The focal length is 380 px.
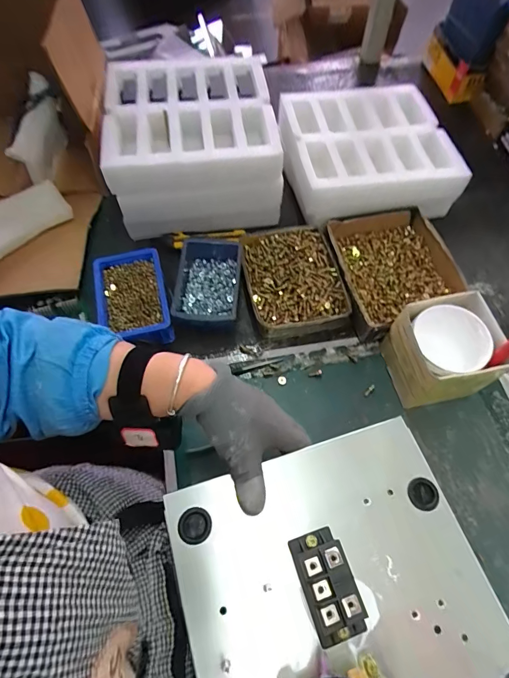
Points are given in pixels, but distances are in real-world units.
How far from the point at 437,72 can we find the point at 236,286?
0.741 meters

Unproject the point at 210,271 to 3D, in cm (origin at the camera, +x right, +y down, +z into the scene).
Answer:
(-7.2, -11.0, 61.6)

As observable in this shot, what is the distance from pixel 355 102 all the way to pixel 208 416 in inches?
26.64

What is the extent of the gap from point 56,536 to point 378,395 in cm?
44.0

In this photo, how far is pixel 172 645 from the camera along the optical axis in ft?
1.043

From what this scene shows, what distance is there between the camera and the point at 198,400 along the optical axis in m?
0.332

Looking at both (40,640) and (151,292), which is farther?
(151,292)

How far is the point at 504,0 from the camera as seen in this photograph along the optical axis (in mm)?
716

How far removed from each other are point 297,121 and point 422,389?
551 mm

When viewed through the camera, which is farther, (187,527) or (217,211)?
(217,211)

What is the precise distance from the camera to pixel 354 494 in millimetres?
360

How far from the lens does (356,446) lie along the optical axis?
381mm

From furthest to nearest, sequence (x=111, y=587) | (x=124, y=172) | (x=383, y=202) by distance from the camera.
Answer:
(x=383, y=202) > (x=124, y=172) > (x=111, y=587)

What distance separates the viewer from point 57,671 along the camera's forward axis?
0.178 m

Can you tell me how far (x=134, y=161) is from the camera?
52.7 centimetres

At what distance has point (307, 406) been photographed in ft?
1.721

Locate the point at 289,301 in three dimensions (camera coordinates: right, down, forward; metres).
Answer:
(0.052, -0.056, 0.565)

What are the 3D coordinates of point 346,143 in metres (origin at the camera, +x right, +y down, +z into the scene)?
(0.154, -0.327, 0.633)

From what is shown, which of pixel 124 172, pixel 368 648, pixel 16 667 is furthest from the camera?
pixel 124 172

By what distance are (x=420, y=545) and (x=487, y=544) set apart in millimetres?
177

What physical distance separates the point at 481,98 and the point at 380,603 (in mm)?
1025

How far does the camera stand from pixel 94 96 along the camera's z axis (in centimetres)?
66.5
